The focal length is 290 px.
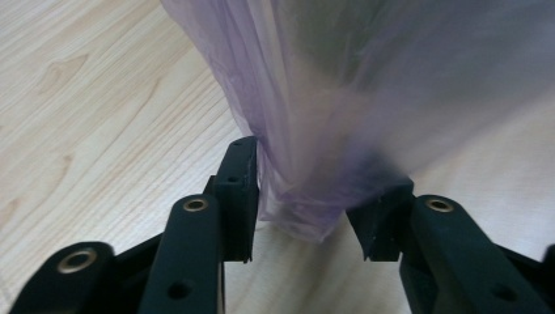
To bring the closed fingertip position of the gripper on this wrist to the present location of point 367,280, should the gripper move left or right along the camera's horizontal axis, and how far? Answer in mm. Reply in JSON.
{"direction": "right", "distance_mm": 24}

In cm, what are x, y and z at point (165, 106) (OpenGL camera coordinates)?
(-6.2, 2.8, -15.7)

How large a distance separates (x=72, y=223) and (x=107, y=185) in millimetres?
23

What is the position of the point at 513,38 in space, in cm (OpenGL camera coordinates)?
(9.7, 4.9, -11.5)

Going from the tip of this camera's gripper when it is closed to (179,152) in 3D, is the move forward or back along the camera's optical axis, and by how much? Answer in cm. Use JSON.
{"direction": "forward", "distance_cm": 2.9}

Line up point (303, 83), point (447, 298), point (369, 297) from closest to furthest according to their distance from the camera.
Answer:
point (447, 298)
point (369, 297)
point (303, 83)

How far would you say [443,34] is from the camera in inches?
4.70

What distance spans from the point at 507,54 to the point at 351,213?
95mm

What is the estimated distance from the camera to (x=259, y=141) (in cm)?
11.2

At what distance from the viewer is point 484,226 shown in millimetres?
107

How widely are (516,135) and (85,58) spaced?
0.243 m

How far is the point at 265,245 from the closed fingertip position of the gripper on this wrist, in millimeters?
32

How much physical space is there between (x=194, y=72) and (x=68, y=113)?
7.9 centimetres

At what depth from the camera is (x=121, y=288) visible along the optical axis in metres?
0.060

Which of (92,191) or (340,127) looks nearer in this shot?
(340,127)

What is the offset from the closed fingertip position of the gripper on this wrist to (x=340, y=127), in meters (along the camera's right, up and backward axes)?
(0.016, 0.019, 0.000)

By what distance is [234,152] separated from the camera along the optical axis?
90 mm

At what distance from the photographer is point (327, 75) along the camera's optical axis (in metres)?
0.126

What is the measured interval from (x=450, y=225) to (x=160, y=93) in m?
0.153

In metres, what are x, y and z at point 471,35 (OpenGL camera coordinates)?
(0.082, 0.051, -0.118)

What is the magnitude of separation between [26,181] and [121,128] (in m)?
0.056

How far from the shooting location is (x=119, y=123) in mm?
157

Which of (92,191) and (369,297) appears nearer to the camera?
(369,297)

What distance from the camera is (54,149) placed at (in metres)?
0.156

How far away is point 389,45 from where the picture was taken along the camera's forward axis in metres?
0.120

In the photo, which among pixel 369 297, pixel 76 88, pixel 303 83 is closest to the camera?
pixel 369 297
